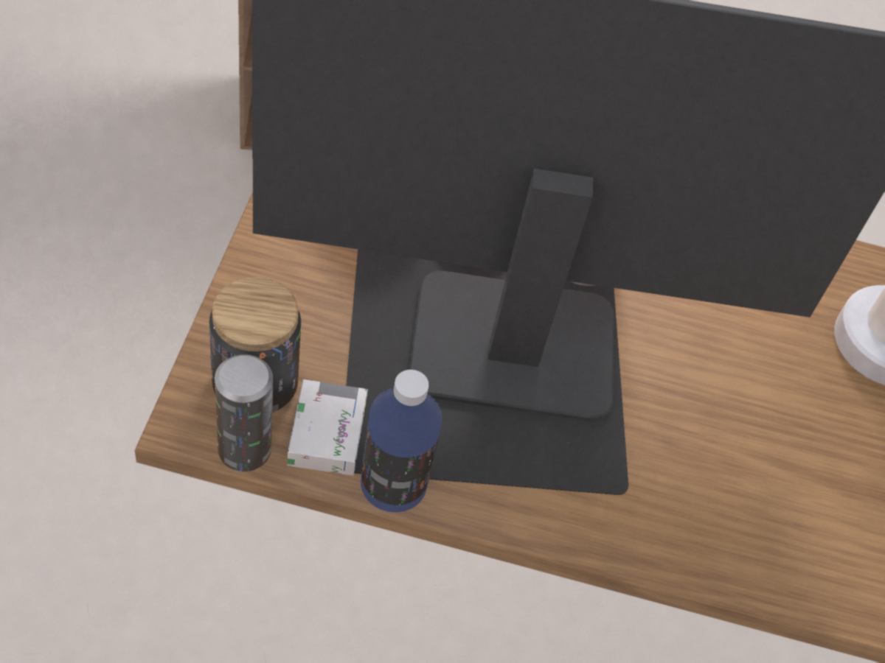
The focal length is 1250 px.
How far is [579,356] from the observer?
1357 millimetres

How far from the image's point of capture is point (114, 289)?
7.491 feet

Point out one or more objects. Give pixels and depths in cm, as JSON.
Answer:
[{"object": "bottle", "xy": [400, 444], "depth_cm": 112.8}, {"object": "can", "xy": [244, 412], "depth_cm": 114.5}]

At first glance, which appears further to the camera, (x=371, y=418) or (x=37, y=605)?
(x=37, y=605)

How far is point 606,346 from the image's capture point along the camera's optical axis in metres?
1.370

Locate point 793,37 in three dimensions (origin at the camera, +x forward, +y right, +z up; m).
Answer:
(0.998, 0.281, 0.236)

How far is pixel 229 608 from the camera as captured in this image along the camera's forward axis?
1.945 metres

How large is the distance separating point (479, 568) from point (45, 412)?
77.9 cm

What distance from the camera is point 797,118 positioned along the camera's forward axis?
3.495 ft

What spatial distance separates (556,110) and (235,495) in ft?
3.839

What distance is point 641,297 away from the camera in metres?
1.434

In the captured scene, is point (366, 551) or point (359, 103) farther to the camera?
point (366, 551)

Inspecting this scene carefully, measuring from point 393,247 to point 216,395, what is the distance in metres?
0.235

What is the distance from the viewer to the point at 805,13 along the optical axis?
3022 mm

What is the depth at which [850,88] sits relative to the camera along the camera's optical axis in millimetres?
1034

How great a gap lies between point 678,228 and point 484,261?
0.643 feet

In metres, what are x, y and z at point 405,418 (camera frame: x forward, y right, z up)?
(1.118, -0.033, -0.078)
